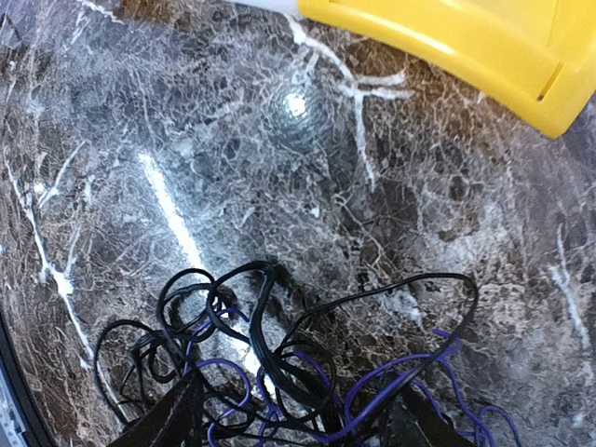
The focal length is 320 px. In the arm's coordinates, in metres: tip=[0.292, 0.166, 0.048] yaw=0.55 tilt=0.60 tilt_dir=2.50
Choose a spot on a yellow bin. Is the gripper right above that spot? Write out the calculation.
Yellow bin: at (526, 51)
Going straight down, the gripper lands at: (311, 355)
Offset right in the picture ≈ 0.087 m
Offset up in the picture ≈ 0.109 m
Picture right, in the arm's axes = (cos(yaw), sin(yaw)) = (cos(0.55), sin(0.55)) = (0.853, 0.523)
Picture up, in the arm's axes = (-sin(yaw), cos(yaw)) = (-0.523, 0.853)
Move = offset right * picture right + offset up * picture up = 0.087 * (0.853, 0.523) + 0.109 * (-0.523, 0.853) = (0.017, 0.138) m
Target = tip + move = (0.292, 0.166) + (0.017, 0.138) = (0.309, 0.304) m
Distance to move = sqrt(0.017^2 + 0.138^2) = 0.139 m
Lined up (within 0.02 m)? 0.139 >= 0.02, so no
